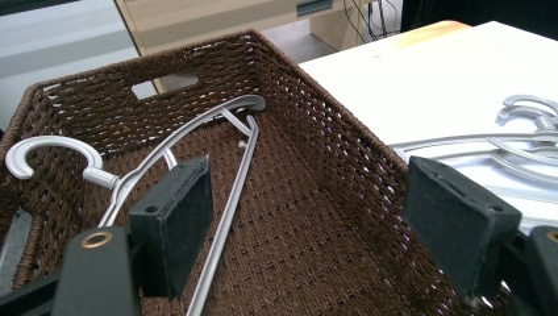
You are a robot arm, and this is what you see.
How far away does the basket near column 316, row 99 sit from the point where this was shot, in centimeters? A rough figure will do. 25 centimeters
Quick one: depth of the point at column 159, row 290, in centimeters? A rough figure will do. 7 centimeters
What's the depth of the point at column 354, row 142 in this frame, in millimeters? 214 millimeters
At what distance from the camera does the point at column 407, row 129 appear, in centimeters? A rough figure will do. 37 centimeters
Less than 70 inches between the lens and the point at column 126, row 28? yes
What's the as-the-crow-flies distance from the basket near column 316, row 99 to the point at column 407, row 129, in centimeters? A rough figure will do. 18 centimeters
